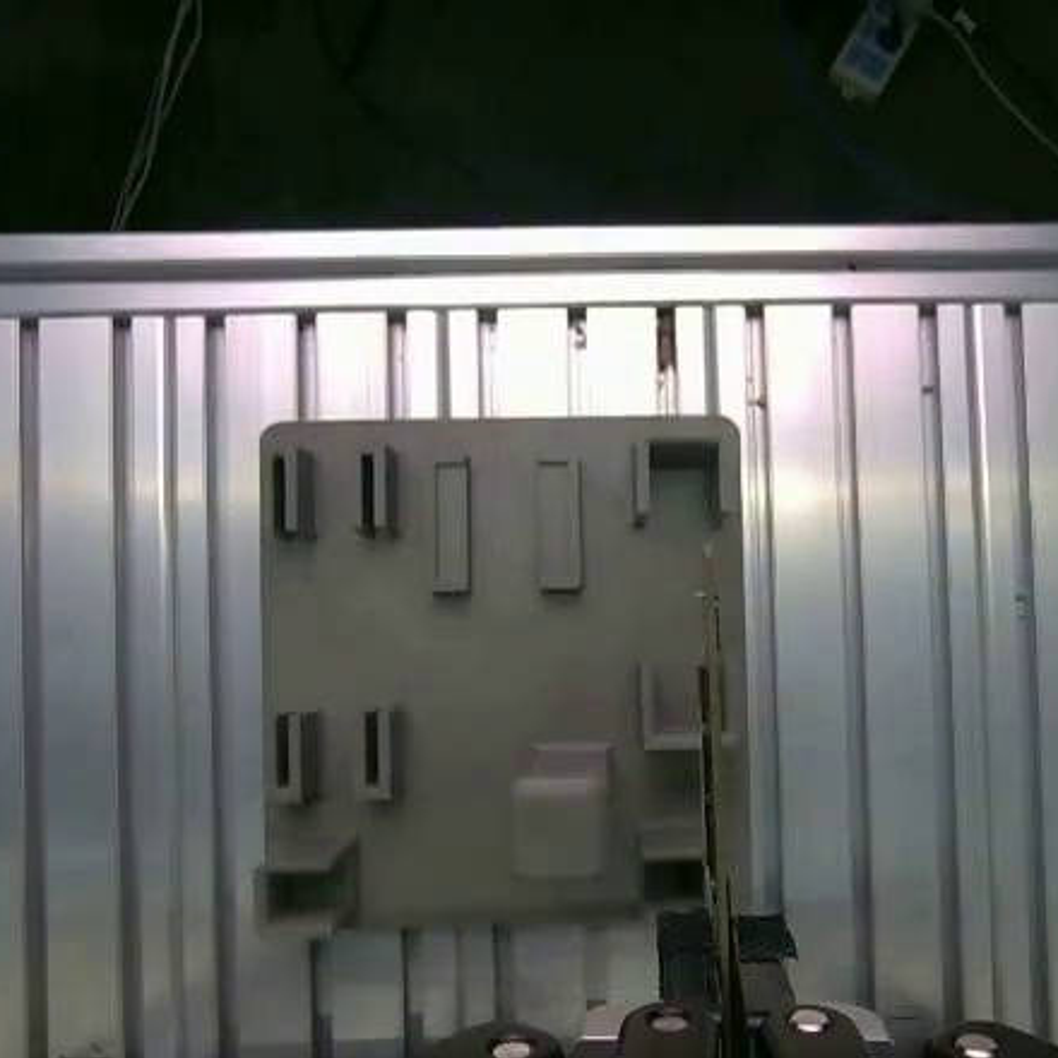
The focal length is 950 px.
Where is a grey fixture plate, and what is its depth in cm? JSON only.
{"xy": [484, 631], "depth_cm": 40.8}
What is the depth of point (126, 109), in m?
1.242
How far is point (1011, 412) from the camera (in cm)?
43.6
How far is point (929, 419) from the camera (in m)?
0.435
